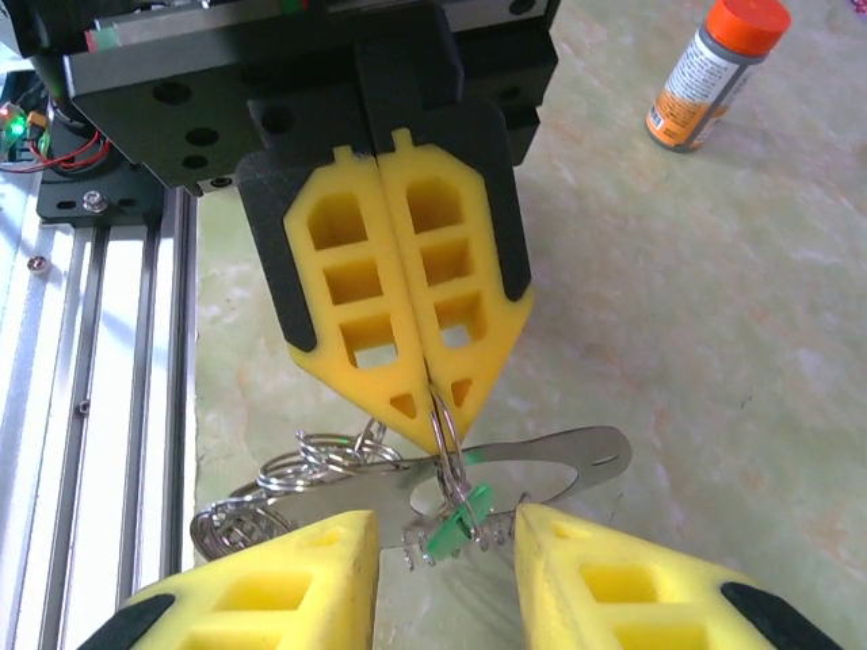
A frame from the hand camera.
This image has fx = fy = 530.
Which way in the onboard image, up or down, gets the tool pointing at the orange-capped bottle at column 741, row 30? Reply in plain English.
Up, in the camera frame.
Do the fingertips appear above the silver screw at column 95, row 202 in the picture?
No.
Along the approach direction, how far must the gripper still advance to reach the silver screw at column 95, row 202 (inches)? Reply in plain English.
The silver screw at column 95, row 202: 10.1 inches.
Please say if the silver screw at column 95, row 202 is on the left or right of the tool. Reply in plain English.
It's left for the silver screw at column 95, row 202.
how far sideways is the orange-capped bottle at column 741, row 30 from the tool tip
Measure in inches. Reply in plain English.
Close to 8.0 inches right.
